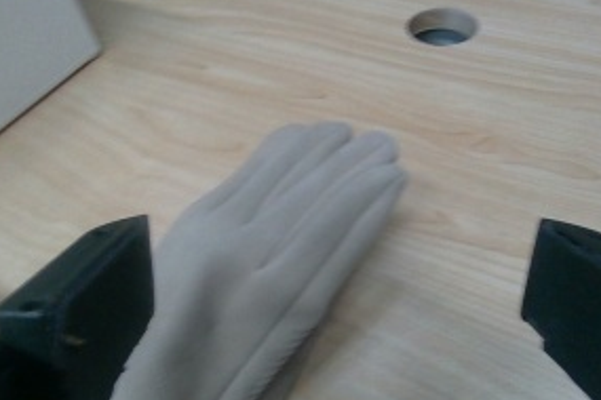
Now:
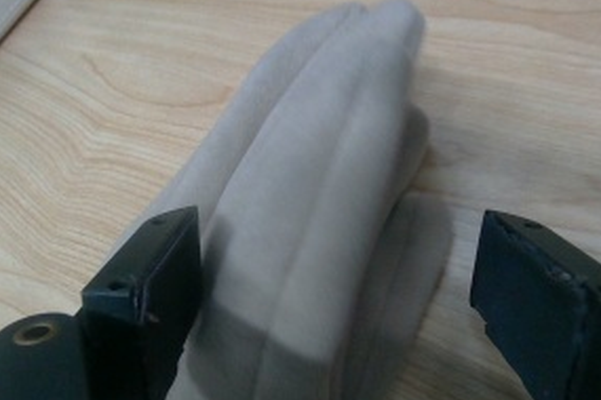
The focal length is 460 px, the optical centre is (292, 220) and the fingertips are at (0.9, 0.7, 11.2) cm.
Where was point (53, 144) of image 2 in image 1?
[109, 161]
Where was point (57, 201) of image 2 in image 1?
[116, 198]
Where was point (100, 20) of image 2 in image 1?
[143, 85]
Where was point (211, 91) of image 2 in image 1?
[230, 144]
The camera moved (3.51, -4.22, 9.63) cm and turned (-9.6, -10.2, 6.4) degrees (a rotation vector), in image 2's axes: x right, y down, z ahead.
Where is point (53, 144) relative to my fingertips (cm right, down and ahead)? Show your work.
In image 1: (109, 161)
Lens distortion: small
With the camera's turn undone = (109, 161) rotated by (9.6, 10.2, -6.4) degrees = (185, 102)
Disparity in x = 185 - 53 = 132 px
Pixels from centre = 185 - 292 = -107 px
Depth = (focal length * move right - pixels from centre * move ahead) / disparity = (460 * 3.51 - (-107) * 9.63) / 132 = (1614.6 - (-1030.41)) / 132 = 2645.01 / 132 = 20.0 cm
Right of the camera = (x - centre x) * depth / focal length = (53 - 292) * 20.0 / 460 = -10.4 cm
Down from the camera = (y - centre y) * depth / focal length = (144 - 220) * 20.0 / 460 = -3.3 cm
From the fingertips = (right, down, depth) - fingertips = (-10.4, -3.3, 20.0) - (0.9, 0.7, 11.2) = (-11.3, -4.0, 8.8) cm
Between the fingers? no
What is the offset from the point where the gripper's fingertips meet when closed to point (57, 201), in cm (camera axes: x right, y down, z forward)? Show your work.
In image 1: (116, 198)
Lens distortion: small
With the camera's turn undone = (116, 198) rotated by (9.6, 10.2, -6.4) degrees = (197, 137)
Disparity in x = 197 - 57 = 140 px
Pixels from centre = 197 - 292 = -95 px
Depth = (focal length * move right - pixels from centre * move ahead) / disparity = (460 * 3.51 - (-95) * 9.63) / 140 = (1614.6 - (-914.85)) / 140 = 2529.45 / 140 = 18.1 cm
Right of the camera = (x - centre x) * depth / focal length = (57 - 292) * 18.1 / 460 = -9.2 cm
Down from the camera = (y - centre y) * depth / focal length = (201 - 220) * 18.1 / 460 = -0.7 cm
From the fingertips = (right, down, depth) - fingertips = (-9.2, -0.7, 18.1) - (0.9, 0.7, 11.2) = (-10.1, -1.4, 6.9) cm
Between the fingers? no
